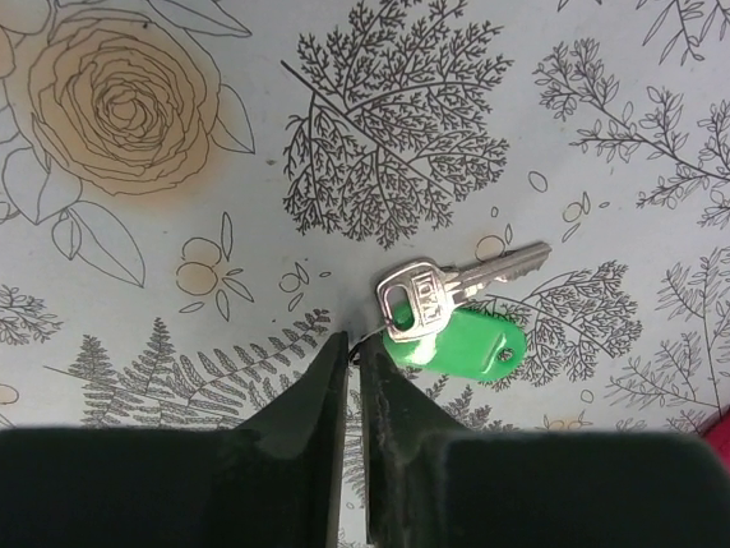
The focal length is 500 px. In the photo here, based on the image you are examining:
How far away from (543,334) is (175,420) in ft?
0.40

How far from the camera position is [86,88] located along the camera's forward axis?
0.10m

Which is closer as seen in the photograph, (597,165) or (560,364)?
(597,165)

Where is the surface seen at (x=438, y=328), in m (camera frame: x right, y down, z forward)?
(0.022, 0.016, 0.149)

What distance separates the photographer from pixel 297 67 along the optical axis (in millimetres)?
107

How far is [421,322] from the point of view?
0.15 m

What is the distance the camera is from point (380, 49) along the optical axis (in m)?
0.11

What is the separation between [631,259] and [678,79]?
5.4 cm

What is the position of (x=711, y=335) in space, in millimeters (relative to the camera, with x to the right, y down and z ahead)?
(130, 23, 187)

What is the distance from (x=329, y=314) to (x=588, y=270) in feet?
0.27

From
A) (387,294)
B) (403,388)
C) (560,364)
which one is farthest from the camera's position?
(560,364)

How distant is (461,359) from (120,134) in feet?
0.37

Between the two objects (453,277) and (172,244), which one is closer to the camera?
(172,244)

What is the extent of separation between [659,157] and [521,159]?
0.04 meters

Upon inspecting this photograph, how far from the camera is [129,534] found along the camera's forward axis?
0.098ft

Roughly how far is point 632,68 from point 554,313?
7.5 centimetres

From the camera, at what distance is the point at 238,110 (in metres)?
0.11

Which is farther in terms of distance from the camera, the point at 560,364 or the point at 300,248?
the point at 560,364

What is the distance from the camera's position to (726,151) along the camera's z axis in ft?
0.47

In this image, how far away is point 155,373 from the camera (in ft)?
0.47

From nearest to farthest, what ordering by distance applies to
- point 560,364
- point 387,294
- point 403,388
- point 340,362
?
point 403,388
point 340,362
point 387,294
point 560,364

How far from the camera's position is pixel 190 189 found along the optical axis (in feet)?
0.38

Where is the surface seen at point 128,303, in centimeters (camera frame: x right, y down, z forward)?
(-6.2, 0.8, 12.9)
